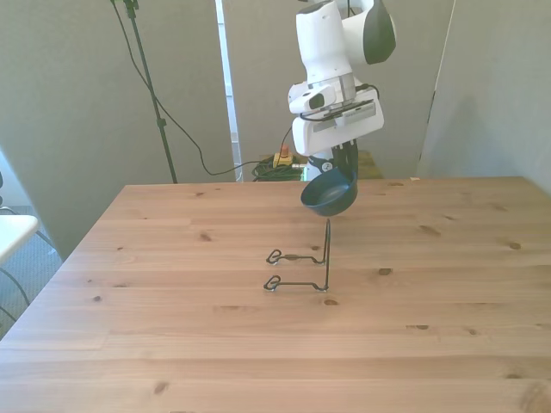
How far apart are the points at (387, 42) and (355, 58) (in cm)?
6.3
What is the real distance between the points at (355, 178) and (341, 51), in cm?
24.8
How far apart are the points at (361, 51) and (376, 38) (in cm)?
3.5
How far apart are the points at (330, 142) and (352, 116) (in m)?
0.07
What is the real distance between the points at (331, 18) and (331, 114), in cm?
16.2
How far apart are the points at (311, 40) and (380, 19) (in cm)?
14.8
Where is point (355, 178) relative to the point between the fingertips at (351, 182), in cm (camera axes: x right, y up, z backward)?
0.6, 0.8, 1.2
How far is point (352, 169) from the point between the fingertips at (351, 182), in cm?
3.2
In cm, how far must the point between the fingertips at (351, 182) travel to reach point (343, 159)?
6.2
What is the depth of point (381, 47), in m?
0.64
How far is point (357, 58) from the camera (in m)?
0.67
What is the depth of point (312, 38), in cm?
59.2
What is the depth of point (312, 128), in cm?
63.9
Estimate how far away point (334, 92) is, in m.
0.62
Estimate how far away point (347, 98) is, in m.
0.63
